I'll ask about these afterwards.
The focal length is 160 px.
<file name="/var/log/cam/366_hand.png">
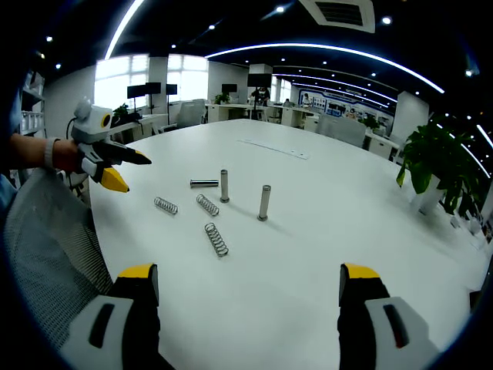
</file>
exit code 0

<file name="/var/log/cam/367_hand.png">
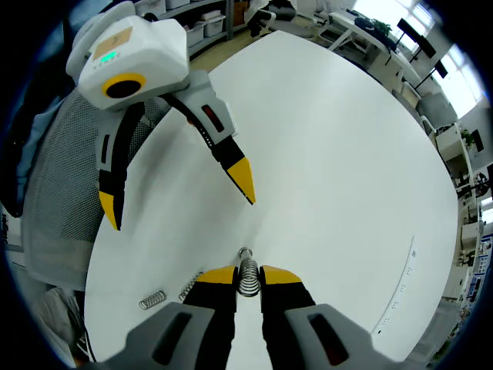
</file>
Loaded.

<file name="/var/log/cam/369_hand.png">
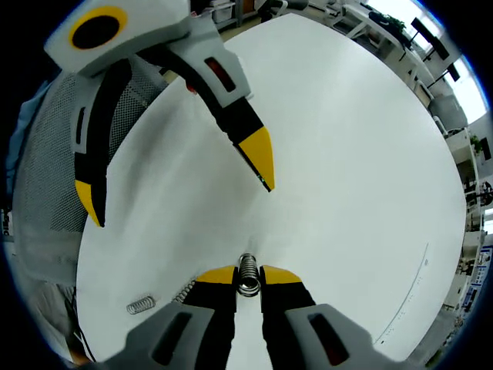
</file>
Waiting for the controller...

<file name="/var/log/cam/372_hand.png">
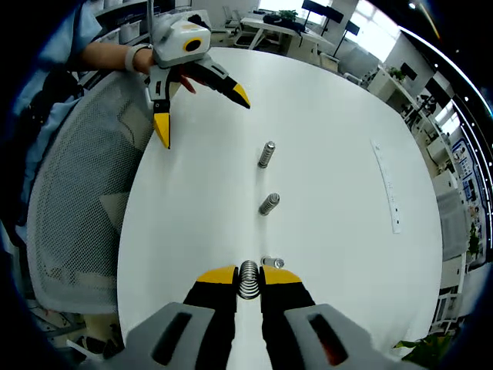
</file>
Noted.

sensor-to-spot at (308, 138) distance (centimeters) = 33.2
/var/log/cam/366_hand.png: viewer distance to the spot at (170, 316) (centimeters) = 11.5
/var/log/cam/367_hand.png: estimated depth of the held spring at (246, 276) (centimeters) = 10.2
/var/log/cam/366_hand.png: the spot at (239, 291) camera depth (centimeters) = 15.4
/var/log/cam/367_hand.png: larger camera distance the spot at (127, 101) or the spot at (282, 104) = spot at (282, 104)
